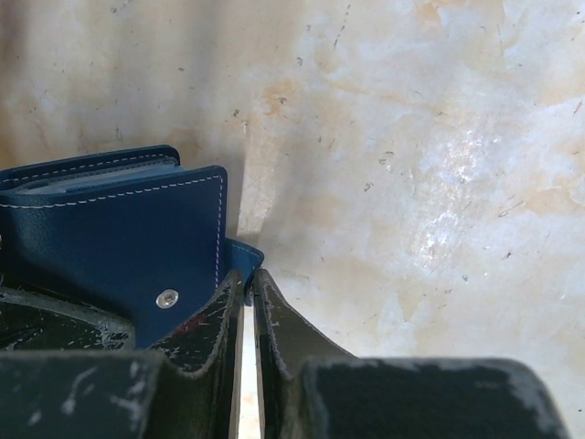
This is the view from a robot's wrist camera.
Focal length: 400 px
Could you estimate how far pixel (x=424, y=48) is from the camera? (Unit: cm) Answer: 14.5
Please report the distance between the lens and pixel (x=299, y=273). (Unit: cm) Answer: 17.5
If I'm looking through this camera, how far away is pixel (x=564, y=326)? (Unit: cm) Answer: 16.7
Distance of pixel (x=568, y=367) from camera < 10 cm? Answer: No.
Tell me the distance from the viewpoint to pixel (x=367, y=278). (Unit: cm) Answer: 17.2
Say the depth of pixel (x=127, y=409). (Unit: cm) Answer: 3.0
